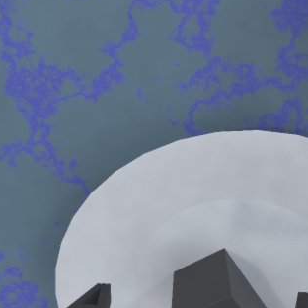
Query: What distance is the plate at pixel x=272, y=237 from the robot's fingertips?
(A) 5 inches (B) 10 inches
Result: A
